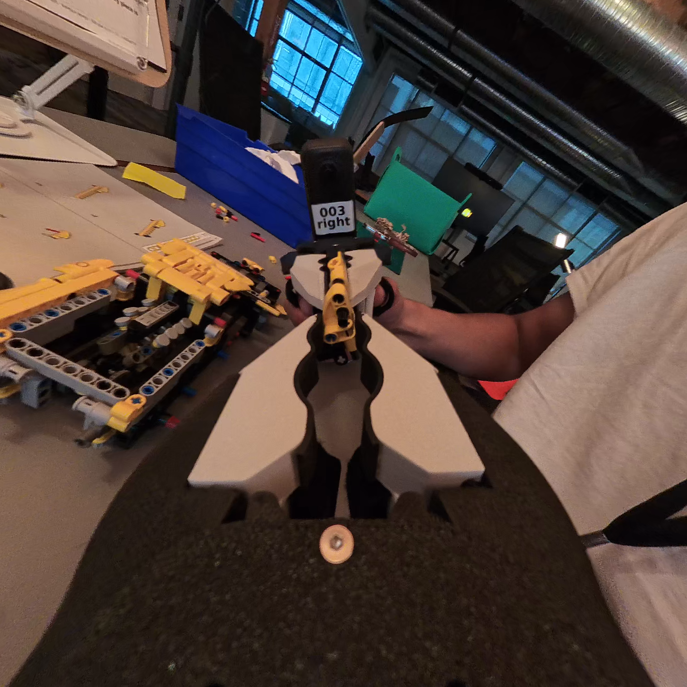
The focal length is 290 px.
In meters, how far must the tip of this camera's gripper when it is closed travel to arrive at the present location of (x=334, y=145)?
0.170

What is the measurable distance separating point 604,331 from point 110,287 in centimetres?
42.2

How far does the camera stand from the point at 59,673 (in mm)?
39

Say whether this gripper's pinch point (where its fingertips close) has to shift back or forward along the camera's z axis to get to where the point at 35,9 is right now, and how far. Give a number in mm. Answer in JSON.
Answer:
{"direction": "forward", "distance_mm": 102}

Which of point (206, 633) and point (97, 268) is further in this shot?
point (97, 268)

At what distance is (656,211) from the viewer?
463.7 cm

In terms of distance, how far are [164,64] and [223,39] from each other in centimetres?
105.0

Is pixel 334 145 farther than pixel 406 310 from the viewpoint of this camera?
No

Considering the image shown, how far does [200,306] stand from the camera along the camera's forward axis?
0.657ft

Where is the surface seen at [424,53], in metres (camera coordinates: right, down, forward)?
(1.286, -4.615, 4.593)

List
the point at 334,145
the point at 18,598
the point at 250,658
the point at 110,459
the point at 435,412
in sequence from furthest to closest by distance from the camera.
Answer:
the point at 334,145 → the point at 110,459 → the point at 18,598 → the point at 435,412 → the point at 250,658

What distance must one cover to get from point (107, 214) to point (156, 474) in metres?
0.374

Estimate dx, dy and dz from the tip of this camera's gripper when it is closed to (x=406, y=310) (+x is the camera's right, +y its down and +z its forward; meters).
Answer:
(0.078, -0.027, 0.203)

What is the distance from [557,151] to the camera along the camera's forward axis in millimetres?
4782

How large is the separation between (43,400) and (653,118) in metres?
5.777

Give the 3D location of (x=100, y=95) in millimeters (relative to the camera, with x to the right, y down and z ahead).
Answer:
(-1458, -1488, 1731)

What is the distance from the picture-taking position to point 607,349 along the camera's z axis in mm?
266

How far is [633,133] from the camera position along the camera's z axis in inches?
150.22

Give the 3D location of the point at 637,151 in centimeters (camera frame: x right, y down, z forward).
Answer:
(402.2, -262.3, 393.9)

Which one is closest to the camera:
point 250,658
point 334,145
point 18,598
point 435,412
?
point 250,658

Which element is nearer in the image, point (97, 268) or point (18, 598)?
point (18, 598)

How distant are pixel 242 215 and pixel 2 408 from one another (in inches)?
18.70

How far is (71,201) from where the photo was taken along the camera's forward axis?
0.986 feet

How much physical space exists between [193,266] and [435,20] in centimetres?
588.9

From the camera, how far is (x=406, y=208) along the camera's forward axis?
134.9 cm

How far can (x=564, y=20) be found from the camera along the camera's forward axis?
248.1 cm

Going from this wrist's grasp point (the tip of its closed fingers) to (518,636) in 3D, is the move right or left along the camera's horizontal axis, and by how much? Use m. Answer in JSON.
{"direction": "right", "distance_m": 0.024}
